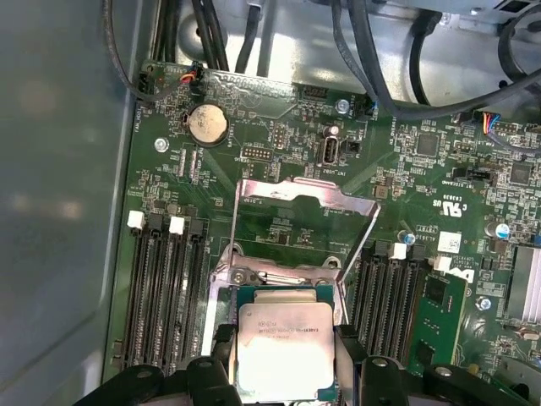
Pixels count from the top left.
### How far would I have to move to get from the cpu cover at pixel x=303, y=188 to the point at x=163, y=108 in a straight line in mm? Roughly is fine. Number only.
87

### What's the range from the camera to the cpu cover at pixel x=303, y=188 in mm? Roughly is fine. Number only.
186

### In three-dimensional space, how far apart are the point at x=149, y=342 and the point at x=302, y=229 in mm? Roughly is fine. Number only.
105

